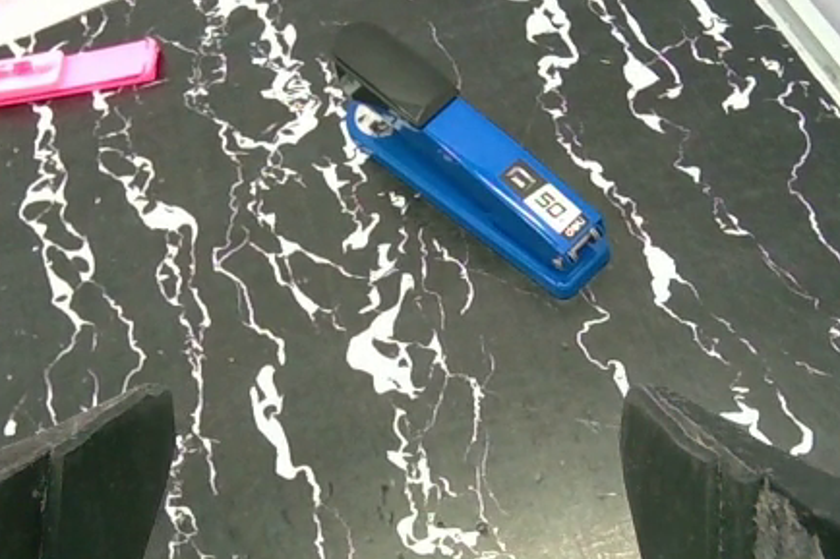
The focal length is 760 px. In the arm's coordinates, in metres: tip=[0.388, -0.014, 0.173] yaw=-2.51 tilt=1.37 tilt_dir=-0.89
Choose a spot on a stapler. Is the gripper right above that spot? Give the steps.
Stapler: at (475, 161)
Where the gripper would land: (488, 547)
Error right in the picture ≈ 0.005 m
Error up in the picture ≈ 0.145 m
Picture right, in the arm's axes = (cos(yaw), sin(yaw)) = (cos(-2.51), sin(-2.51)) = (-0.807, -0.590)
Picture up, in the arm's axes = (-sin(yaw), cos(yaw)) = (0.590, -0.807)
Move = error right × picture right + error up × picture up = 0.005 × (-0.807, -0.590) + 0.145 × (0.590, -0.807) = (0.082, -0.120) m
New position = tip + move = (0.388, -0.014) + (0.082, -0.120) = (0.470, -0.134) m
Length of the move = √(0.082² + (-0.120)²) = 0.145 m
Lined up (within 0.02 m)? 0.145 ≥ 0.02, so no
